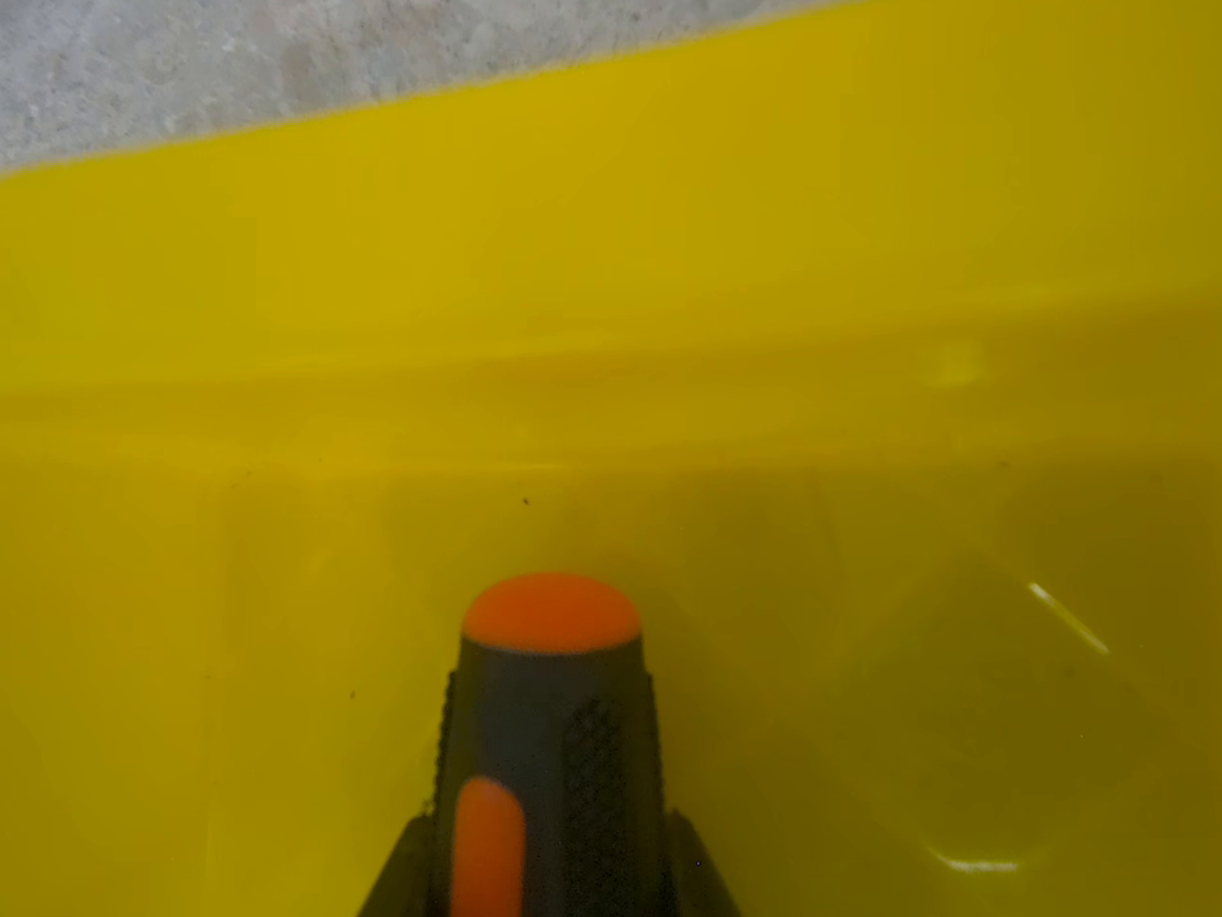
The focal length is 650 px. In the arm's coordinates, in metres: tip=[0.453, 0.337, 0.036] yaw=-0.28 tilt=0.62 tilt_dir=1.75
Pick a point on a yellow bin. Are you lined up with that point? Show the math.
Yellow bin: at (1128, 431)
Where the gripper would land if it went straight down: (559, 828)
Gap right in the picture ≈ 0.074 m
Gap up in the picture ≈ 0.055 m
Picture right, in the arm's axes = (cos(yaw), sin(yaw)) = (cos(-0.28), sin(-0.28)) = (0.961, -0.276)
Picture up, in the arm's axes = (-sin(yaw), cos(yaw)) = (0.276, 0.961)
Move = gap right * picture right + gap up * picture up = 0.074 * (0.961, -0.276) + 0.055 * (0.276, 0.961) = (0.086, 0.032) m
Goal = tip + move = (0.453, 0.337) + (0.086, 0.032) = (0.539, 0.369) m
Distance to move = sqrt(0.086^2 + 0.032^2) = 0.092 m
Lined up (within 0.02 m)? 0.092 >= 0.02, so no
